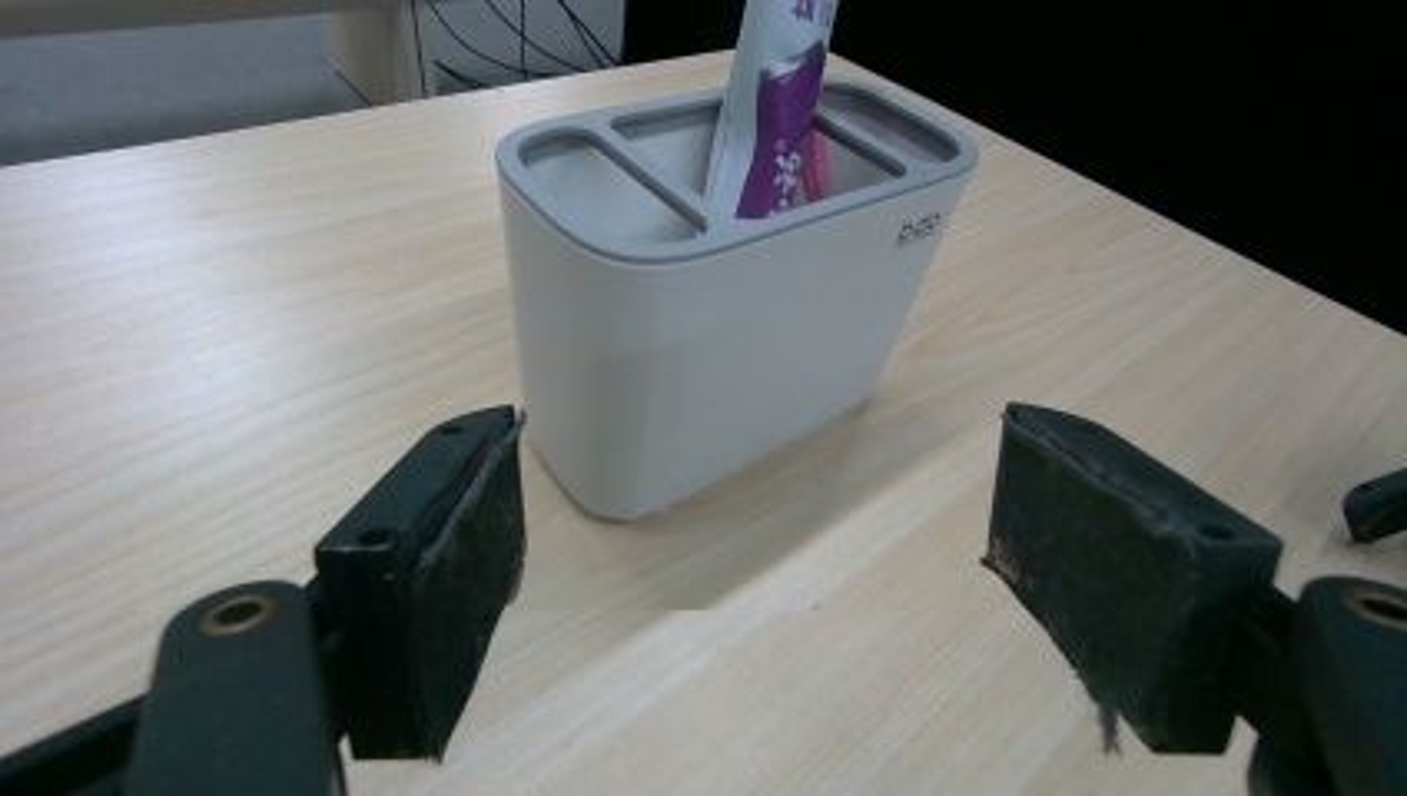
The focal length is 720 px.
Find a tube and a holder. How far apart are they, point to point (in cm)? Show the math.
Tube: at (781, 114), depth ≈ 22.8 cm
Holder: at (715, 313), depth ≈ 19.6 cm
Offset in the image plane ≈ 7.1 cm
Depth offset = 22.8 - 19.6 = 3.2 cm
Total distance = sqrt(offset in the image plane^2 + depth offset^2) = sqrt(7.1^2 + 3.2^2) = 7.8 cm
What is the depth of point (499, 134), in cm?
45.1
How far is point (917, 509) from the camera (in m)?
0.27
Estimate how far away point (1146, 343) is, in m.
0.38
